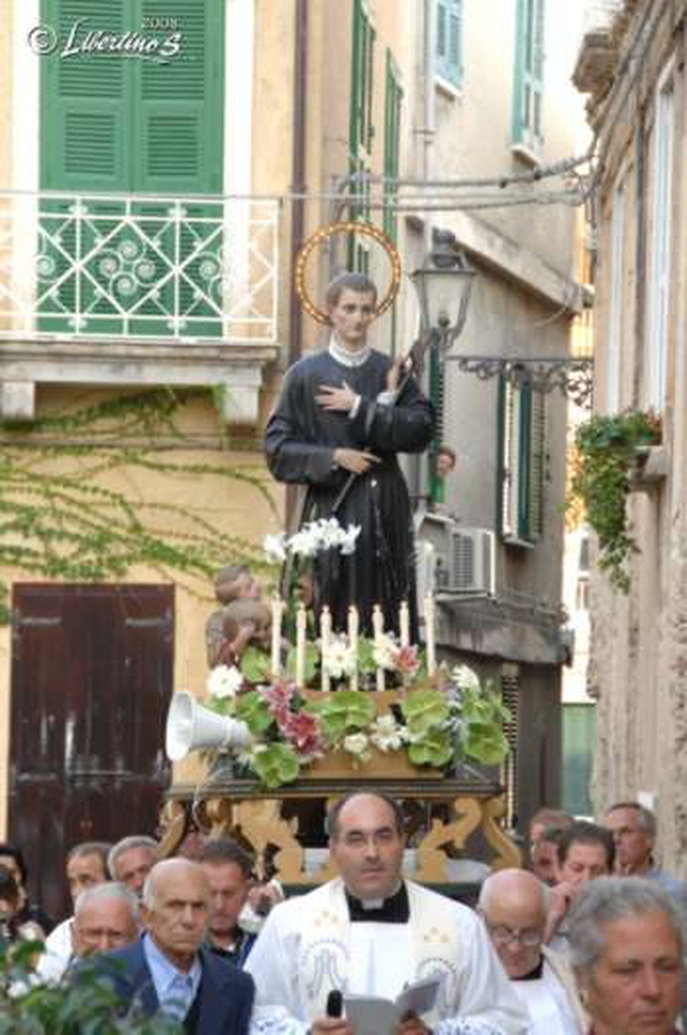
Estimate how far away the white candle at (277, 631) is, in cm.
1437.5
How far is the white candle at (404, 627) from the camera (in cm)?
1482.0
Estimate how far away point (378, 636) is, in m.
14.656
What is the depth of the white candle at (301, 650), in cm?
1441.4
